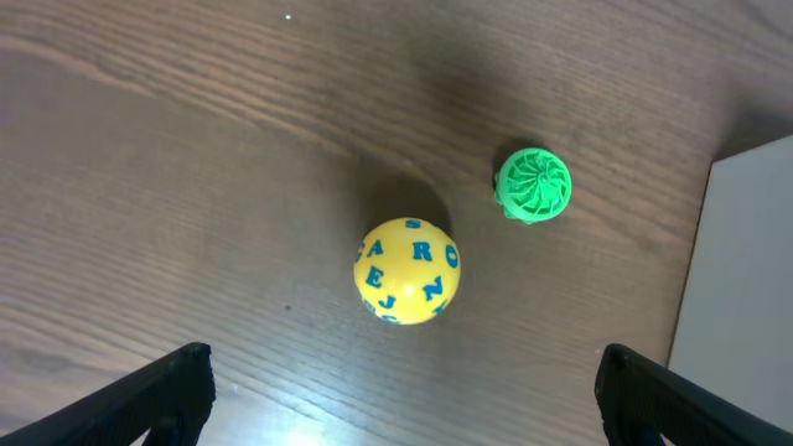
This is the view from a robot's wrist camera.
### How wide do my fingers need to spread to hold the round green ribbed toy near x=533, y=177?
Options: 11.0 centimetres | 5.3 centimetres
5.3 centimetres

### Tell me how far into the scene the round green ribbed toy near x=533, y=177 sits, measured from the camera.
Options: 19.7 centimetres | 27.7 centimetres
27.7 centimetres

